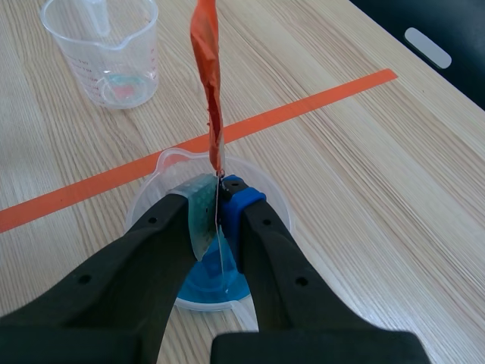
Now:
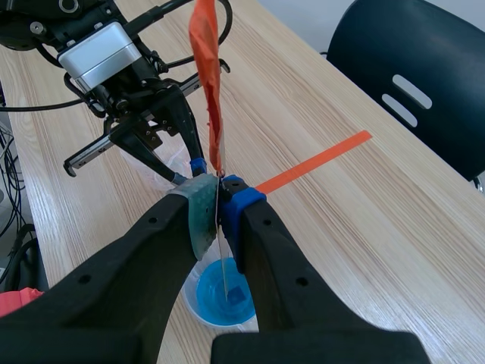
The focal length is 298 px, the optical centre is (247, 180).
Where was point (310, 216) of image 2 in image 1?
[324, 161]
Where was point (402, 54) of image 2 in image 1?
[422, 0]
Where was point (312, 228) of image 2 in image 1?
[328, 176]
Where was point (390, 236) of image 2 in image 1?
[431, 193]
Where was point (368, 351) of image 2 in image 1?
on the gripper
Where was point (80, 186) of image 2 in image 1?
out of view
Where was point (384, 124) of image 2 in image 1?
[411, 65]
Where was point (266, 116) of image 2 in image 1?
[264, 39]
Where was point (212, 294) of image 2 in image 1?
hidden
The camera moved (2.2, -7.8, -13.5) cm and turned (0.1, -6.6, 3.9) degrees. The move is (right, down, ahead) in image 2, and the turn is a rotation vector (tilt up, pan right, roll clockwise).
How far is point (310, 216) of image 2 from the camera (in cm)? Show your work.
Same point in image 1: (324, 161)
Lens distortion: small
Corrected for the turn = (324, 161) rotated by (-0.1, 6.6, -3.9) degrees = (360, 154)
Shift in y = 154 - 216 = -62 px
Pixels from centre = 154 - 180 = -26 px
Depth = (focal length * move down - pixels from centre * move ahead) / shift = (298 * (-7.8) - (-26) * (-13.5)) / (-62) = (-2324.4 - 351) / (-62) = -2675.4 / (-62) = 43.2 cm
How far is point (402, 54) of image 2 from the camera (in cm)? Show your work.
Same point in image 1: (422, 0)
Lens distortion: small
Corrected for the turn = (422, 0) rotated by (-0.1, 6.6, -3.9) degrees = (457, -27)
Shift in y = -27 - 54 = -81 px
Pixels from centre = -27 - 180 = -207 px
Depth = (focal length * move down - pixels from centre * move ahead) / shift = (298 * (-7.8) - (-207) * (-13.5)) / (-81) = (-2324.4 - 2794.5) / (-81) = -5118.9 / (-81) = 63.2 cm
